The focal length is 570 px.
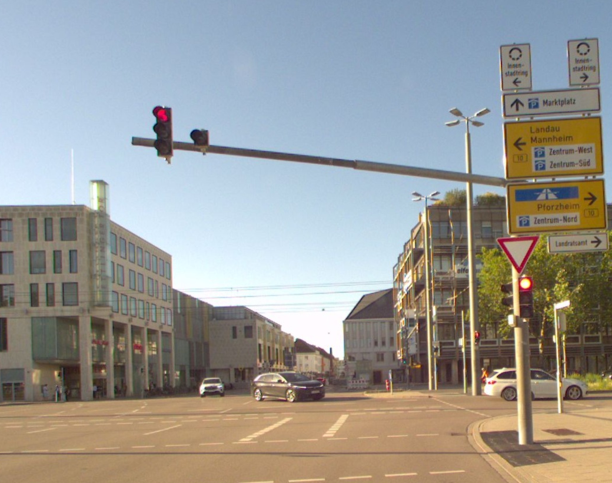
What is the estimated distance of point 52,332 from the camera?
65.5 meters

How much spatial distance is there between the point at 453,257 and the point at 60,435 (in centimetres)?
5471

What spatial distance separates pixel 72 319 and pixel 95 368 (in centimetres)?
1291

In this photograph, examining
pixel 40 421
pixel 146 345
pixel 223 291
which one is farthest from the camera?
pixel 146 345

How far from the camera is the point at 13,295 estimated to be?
6643cm

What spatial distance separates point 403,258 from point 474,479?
233 feet

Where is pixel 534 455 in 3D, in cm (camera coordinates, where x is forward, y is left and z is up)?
(862, -381, -345)

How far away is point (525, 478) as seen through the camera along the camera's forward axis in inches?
276

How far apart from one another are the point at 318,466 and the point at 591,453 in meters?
4.51

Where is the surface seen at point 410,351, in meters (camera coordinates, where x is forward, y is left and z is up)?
(64.73, -12.31, -12.50)

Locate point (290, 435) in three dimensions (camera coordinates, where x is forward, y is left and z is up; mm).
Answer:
(13256, 364, -4569)

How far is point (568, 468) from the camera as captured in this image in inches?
287

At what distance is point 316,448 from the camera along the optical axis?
10888mm

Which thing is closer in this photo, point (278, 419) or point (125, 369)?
point (278, 419)

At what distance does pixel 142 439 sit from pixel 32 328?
57.6 m

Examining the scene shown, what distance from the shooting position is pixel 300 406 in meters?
24.8

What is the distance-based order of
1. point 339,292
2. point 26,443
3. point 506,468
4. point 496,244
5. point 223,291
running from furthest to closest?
1. point 339,292
2. point 223,291
3. point 26,443
4. point 496,244
5. point 506,468

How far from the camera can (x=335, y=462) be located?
29.6ft

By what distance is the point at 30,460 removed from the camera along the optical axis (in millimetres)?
10652

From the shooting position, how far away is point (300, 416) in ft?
64.0

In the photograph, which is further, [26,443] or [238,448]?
[26,443]

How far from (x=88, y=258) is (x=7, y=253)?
8124 millimetres

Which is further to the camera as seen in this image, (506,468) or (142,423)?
(142,423)
